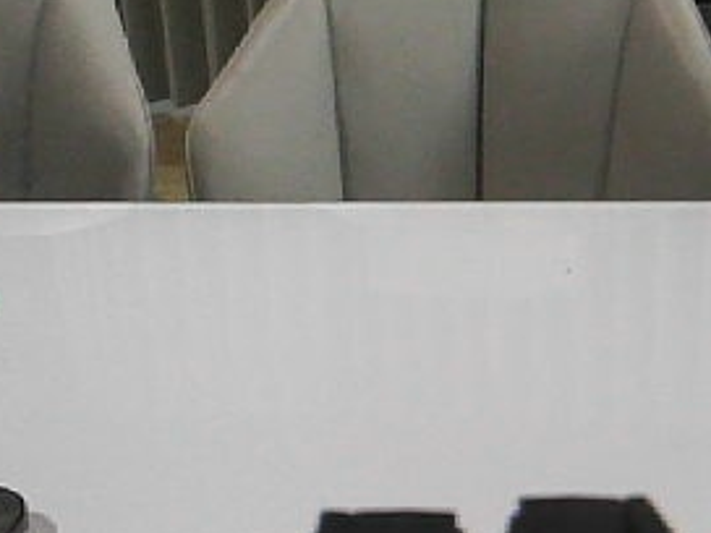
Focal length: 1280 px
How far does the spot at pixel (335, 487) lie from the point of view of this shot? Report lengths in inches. approximately 21.0 in
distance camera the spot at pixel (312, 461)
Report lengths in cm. approximately 55.7 cm
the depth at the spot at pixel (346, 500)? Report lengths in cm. approximately 52.2 cm
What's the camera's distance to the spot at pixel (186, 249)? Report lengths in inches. approximately 32.1 in
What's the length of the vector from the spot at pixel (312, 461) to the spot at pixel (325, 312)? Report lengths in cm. approximately 16.3 cm
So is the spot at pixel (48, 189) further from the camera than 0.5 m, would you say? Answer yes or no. yes
